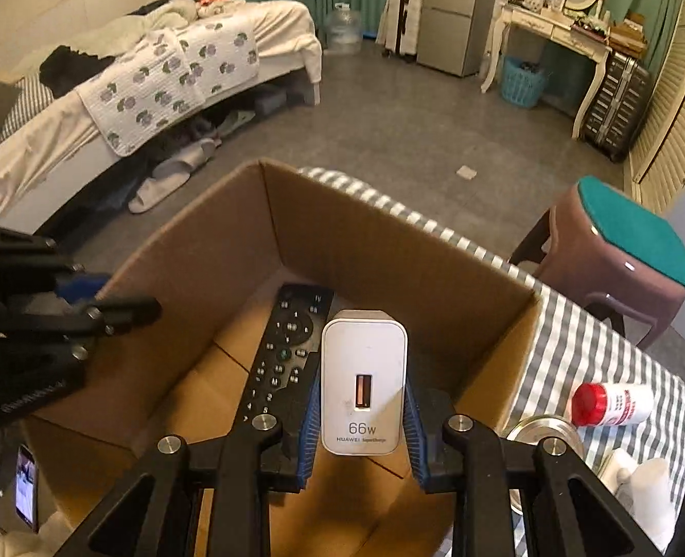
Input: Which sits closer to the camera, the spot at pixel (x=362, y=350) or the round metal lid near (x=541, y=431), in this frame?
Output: spot at pixel (x=362, y=350)
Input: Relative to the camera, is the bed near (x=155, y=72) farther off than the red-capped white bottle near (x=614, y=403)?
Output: Yes
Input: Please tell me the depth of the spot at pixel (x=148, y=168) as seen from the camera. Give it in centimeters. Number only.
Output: 120.8
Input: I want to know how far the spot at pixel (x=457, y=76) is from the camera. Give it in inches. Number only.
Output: 76.9
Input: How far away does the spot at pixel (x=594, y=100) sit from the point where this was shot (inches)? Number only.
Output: 49.8
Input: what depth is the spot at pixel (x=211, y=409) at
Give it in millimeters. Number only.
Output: 198
